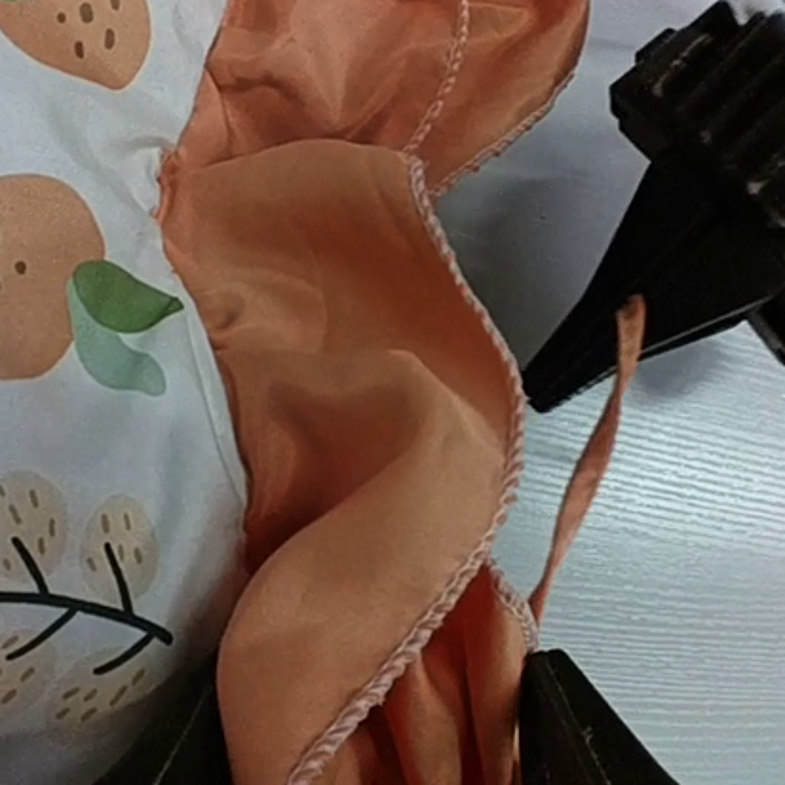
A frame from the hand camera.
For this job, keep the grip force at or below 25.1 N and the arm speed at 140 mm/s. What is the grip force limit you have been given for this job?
The grip force limit is 25.1 N.
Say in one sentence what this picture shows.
A white printed cloth with a wavy orange ruffle lies on a pale surface, with black gripper parts around it.
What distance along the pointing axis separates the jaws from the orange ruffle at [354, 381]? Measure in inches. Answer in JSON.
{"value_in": 1.3}
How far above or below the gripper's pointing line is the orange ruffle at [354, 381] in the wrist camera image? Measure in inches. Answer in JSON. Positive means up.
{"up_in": 1.5}
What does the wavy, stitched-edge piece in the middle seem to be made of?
Thin woven fabric
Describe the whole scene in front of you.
A peach-orange ruffle with a stitched pinkish edge runs down the middle, joined to white fabric printed with fruit, leaves and a dark branch on the left. A thin strip of similar orange material sticks up on the right near a black tapered object. Underneath is a pale surface with fine lines, and dark gripper fingers show at the bottom edge.
